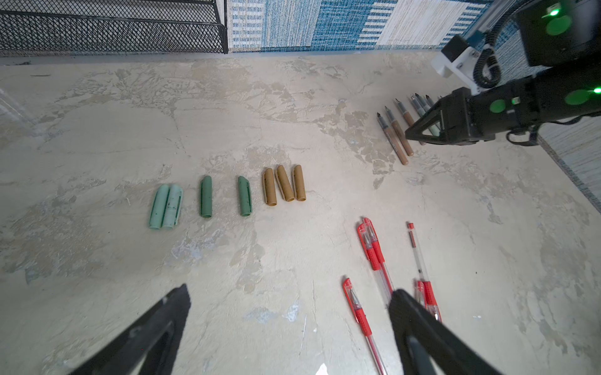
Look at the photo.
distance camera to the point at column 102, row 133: 32.2 centimeters
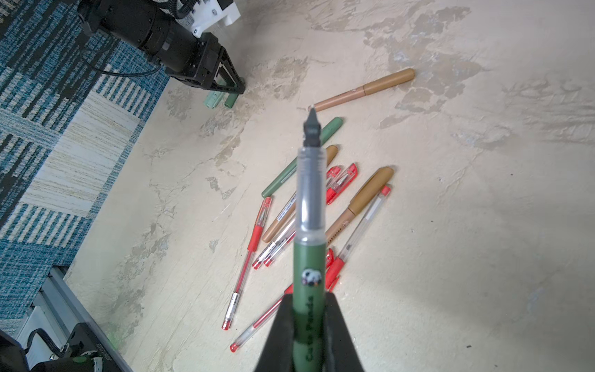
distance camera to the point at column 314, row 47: 37.6 centimeters
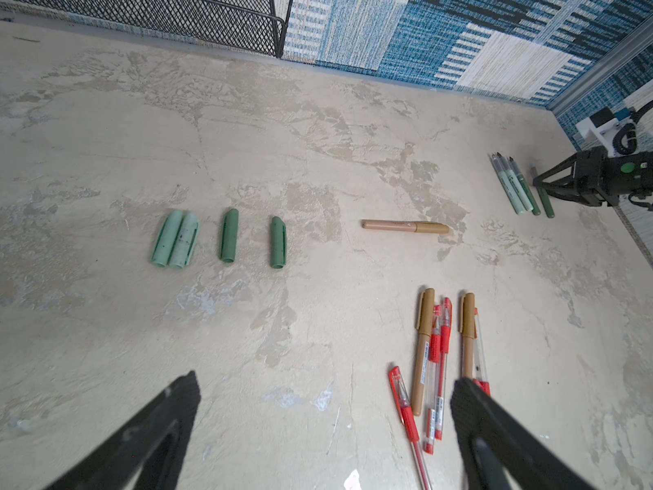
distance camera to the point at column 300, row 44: 46.7 centimeters
